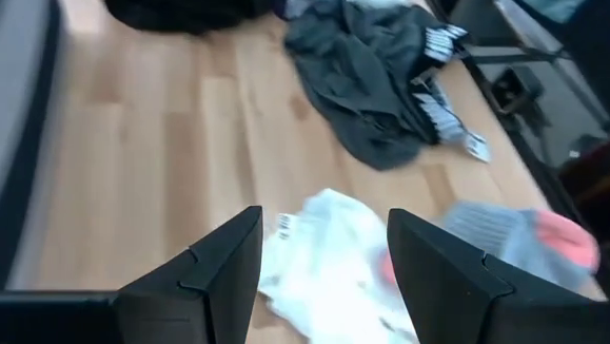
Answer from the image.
how far apart the white cloth at (326,262) and point (188,36)
A. 8.3 centimeters B. 17.0 centimeters C. 34.8 centimeters
Answer: C
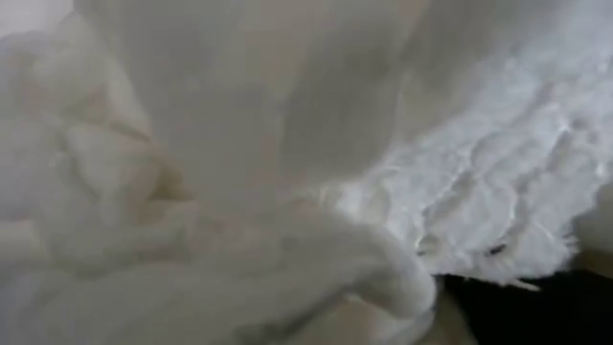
how far apart point (462,249) and point (581,291)
A. 5.2 centimeters B. 2.4 centimeters
Answer: B
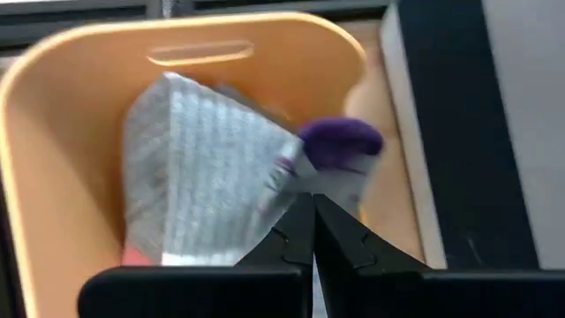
how far apart the grey-striped folded sock at (199,177) and the small orange tray at (53,106)
A. 6.3 centimeters B. 3.5 centimeters
Answer: A
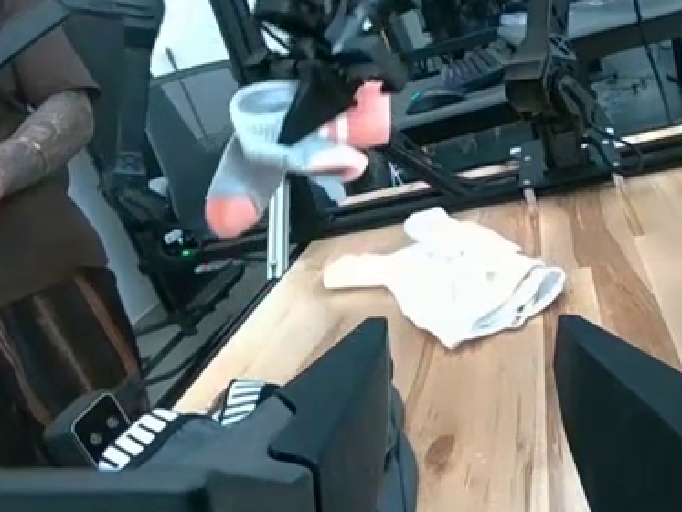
how far apart point (538,141) and the socks at (271,149)
A. 40.5 centimeters B. 75.9 centimeters
Answer: A
